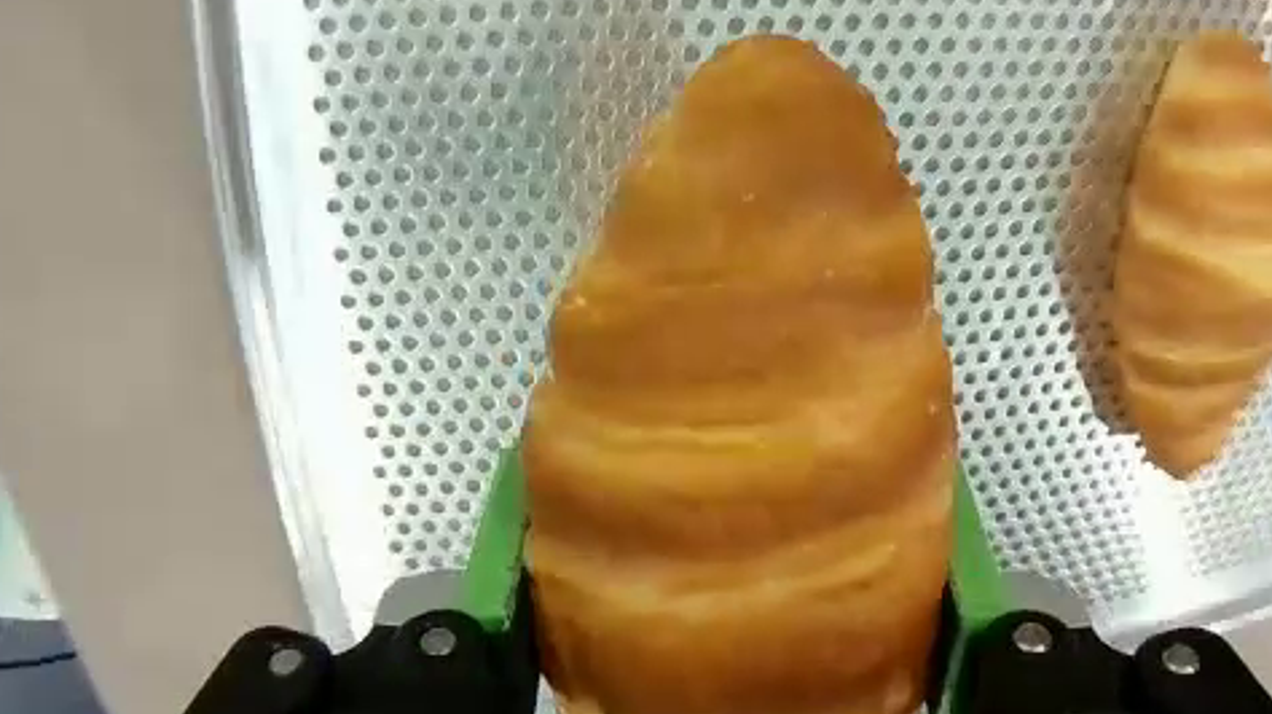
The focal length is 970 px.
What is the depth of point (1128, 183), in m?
0.287
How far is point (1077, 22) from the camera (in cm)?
27.2
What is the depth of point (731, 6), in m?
0.255
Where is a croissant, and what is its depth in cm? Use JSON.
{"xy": [742, 425], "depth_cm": 10.1}
